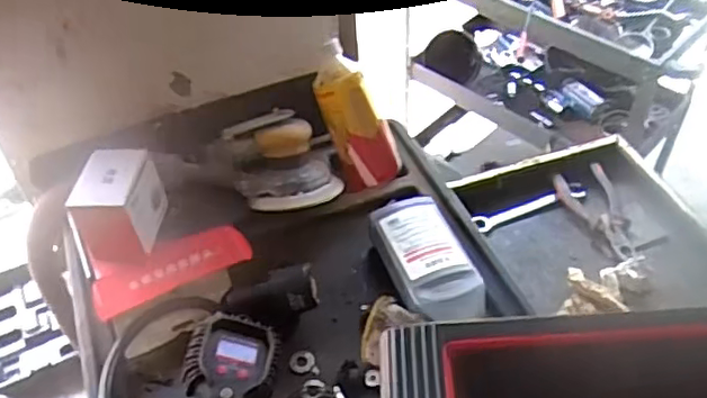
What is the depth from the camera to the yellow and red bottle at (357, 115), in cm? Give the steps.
Edge pixels: (328, 40), (378, 186)
Real size across the line of sight ≈ 17.5 cm
Apparent size = √((378 - 328)² + (186 - 40)²) = 154 px
Focal length ≈ 680 px
Depth = focal length × real size / apparent size = 680 × 17.5 / 154 = 77.3 cm
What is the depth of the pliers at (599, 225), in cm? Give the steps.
Edge pixels: (591, 163), (633, 257)
Real size across the line of sight ≈ 14.6 cm
Apparent size = √((633 - 591)² + (257 - 163)²) = 103 px
Depth = focal length × real size / apparent size = 680 × 14.6 / 103 = 96.4 cm
